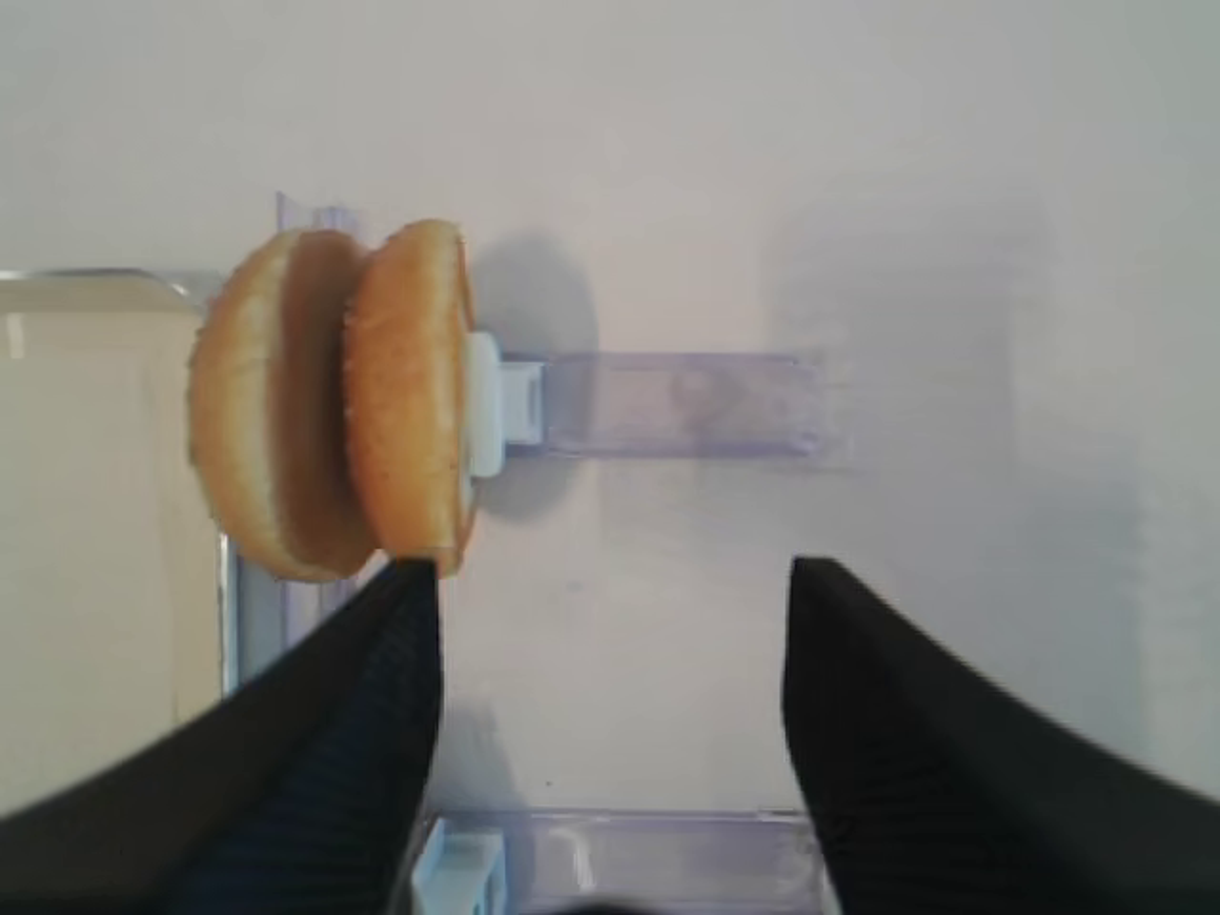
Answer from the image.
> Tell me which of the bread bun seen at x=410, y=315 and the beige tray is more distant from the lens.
beige tray
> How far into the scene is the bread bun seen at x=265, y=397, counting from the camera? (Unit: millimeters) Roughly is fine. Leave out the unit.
204
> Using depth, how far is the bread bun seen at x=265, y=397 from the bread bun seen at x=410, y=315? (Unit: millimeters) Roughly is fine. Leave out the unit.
36
